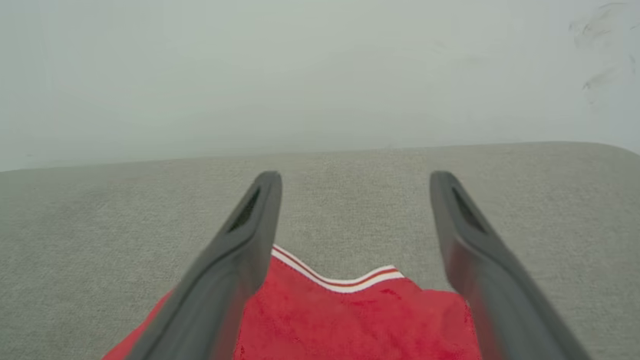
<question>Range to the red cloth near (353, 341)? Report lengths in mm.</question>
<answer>Approximately 257 millimetres.</answer>
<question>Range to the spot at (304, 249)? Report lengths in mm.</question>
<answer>Approximately 350 millimetres.</answer>
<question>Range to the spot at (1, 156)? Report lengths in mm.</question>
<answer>Approximately 852 millimetres.</answer>
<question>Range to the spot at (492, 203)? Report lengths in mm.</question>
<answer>Approximately 375 millimetres.</answer>
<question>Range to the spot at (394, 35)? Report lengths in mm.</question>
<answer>Approximately 589 millimetres.</answer>
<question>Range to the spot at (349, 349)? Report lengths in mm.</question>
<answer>Approximately 253 millimetres.</answer>
